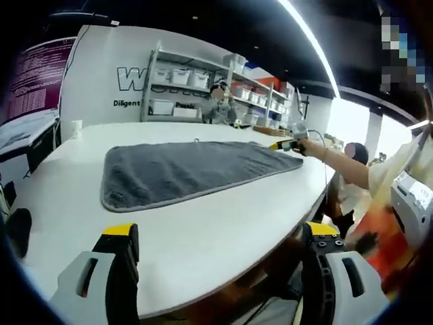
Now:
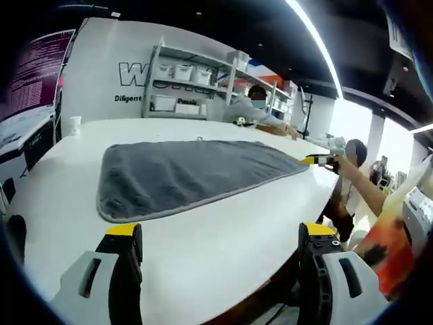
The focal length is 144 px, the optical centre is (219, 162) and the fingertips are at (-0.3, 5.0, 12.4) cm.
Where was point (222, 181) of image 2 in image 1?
[216, 176]
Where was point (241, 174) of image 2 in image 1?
[235, 171]
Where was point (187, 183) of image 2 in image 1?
[183, 178]
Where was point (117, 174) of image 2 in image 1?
[119, 171]
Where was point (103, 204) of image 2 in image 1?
[107, 196]
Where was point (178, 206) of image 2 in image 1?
[174, 197]
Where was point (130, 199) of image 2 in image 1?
[131, 192]
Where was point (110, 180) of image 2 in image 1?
[113, 176]
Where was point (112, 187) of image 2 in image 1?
[115, 182]
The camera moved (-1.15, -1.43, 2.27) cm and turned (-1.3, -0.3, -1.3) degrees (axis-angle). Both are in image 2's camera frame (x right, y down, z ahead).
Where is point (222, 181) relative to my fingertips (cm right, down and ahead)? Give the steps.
In image 1: (216, 176)
Lens distortion: small
Corrected for the turn = (216, 176) rotated by (1.3, 0.3, 1.3) degrees = (216, 173)
Parallax in y = 173 - 181 = -8 px, too small to triangulate
Depth by eye ~ 29.8 cm
Right of the camera ~ 0.8 cm
Down from the camera ~ 3.9 cm
From the fingertips = (right, down, depth) - fingertips = (0.8, 3.9, 29.8) - (-0.3, 5.0, 12.4) = (1.1, -1.1, 17.4) cm
Between the fingers? no
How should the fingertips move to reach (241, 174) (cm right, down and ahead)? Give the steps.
In image 1: (235, 171)
Lens distortion: small
Corrected for the turn = (235, 171) rotated by (1.3, 0.3, 1.3) degrees = (236, 168)
Parallax in y = 168 - 174 = -6 px, too small to triangulate
Depth by eye ~ 34.4 cm
Right of the camera = (x - centre x) * depth / focal length = (241 - 219) * 34.4 / 144 = 5.3 cm
Down from the camera = (y - centre y) * depth / focal length = (174 - 162) * 34.4 / 144 = 2.9 cm
From the fingertips = (right, down, depth) - fingertips = (5.3, 2.9, 34.4) - (-0.3, 5.0, 12.4) = (5.6, -2.1, 22.0) cm
Between the fingers? no
